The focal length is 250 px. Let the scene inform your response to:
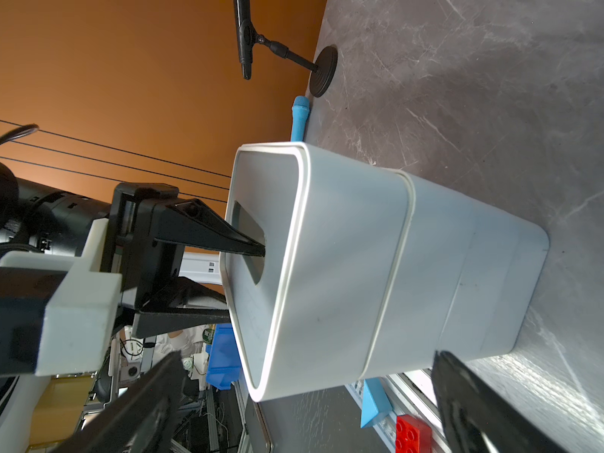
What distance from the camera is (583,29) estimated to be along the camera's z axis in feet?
0.698

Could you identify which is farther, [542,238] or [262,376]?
[542,238]

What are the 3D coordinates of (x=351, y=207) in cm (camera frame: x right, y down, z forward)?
(2.3, -0.8, 11.5)

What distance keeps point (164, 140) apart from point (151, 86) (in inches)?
4.91

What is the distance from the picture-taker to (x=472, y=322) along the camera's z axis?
7.25 inches

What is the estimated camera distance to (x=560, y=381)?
0.655ft

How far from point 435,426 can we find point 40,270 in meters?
0.369

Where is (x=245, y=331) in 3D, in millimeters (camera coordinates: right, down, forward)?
(-36, 62, 165)

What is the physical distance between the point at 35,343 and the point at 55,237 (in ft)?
0.362

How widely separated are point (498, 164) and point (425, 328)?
0.201 m

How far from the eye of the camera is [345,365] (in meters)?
0.140

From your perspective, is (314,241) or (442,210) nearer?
(314,241)

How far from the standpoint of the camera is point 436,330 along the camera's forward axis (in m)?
0.168

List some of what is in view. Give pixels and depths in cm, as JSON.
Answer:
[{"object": "bench", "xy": [581, 395], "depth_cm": 18.8}, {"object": "top box", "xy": [346, 267], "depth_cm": 12.2}]

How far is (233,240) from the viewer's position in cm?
18.8

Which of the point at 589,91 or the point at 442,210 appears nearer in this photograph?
the point at 442,210

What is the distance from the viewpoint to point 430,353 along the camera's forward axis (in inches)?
6.79

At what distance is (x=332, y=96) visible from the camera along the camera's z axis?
607mm
